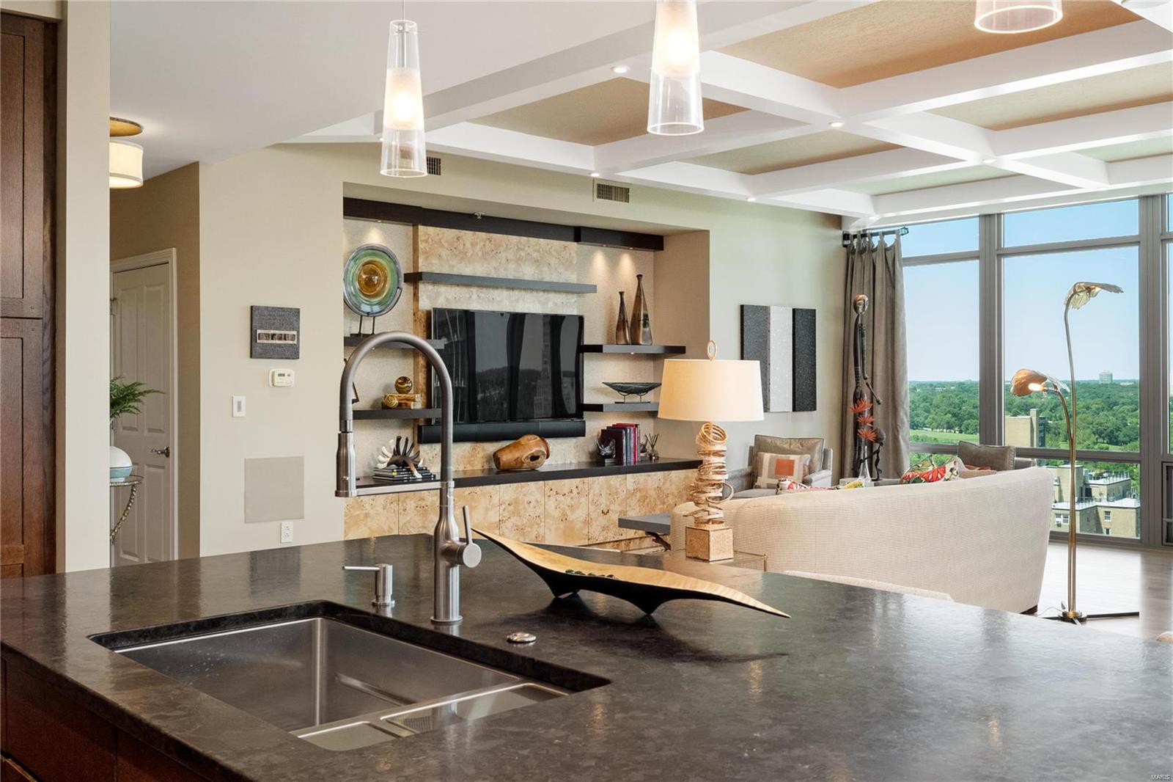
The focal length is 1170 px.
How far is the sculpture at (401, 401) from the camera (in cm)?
800.5
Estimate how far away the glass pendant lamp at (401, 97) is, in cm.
236.0
